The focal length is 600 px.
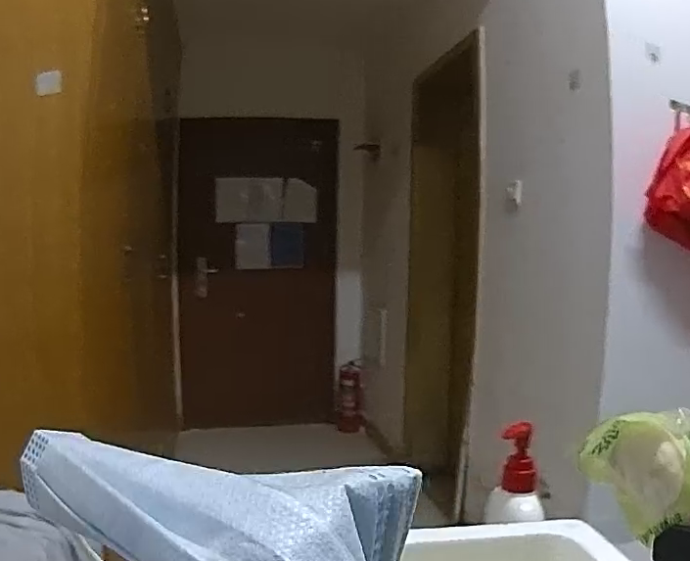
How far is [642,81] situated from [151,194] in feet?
6.61

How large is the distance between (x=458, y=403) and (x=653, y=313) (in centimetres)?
120.5

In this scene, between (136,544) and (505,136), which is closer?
(136,544)

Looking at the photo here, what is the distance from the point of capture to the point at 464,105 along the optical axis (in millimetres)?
2539

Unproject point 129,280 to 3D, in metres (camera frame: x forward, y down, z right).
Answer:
(2.041, -0.028, -0.751)

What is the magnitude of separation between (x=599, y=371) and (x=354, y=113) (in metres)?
2.95

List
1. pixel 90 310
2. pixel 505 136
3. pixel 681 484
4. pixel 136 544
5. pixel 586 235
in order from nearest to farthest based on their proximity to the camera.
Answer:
1. pixel 136 544
2. pixel 681 484
3. pixel 90 310
4. pixel 586 235
5. pixel 505 136

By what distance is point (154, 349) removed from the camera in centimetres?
271.7

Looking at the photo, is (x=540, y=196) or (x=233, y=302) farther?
(x=233, y=302)

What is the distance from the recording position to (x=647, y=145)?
4.778ft

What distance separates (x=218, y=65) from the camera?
3832mm

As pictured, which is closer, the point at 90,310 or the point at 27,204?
the point at 27,204

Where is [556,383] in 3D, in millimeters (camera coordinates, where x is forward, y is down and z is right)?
(1663, 279, 615)

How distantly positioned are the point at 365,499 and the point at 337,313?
3.92 meters

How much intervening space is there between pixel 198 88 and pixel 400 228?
1746 mm

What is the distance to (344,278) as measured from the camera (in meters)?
4.02

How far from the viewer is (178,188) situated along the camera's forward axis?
149.56 inches

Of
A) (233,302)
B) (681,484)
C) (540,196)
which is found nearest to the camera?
(681,484)

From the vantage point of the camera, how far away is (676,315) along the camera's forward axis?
1.48 m

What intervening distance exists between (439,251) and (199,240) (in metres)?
1.65

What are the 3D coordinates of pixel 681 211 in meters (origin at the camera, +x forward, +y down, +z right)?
(1.363, -0.223, 0.836)

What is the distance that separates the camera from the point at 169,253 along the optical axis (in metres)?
3.55

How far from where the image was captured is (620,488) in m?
0.19
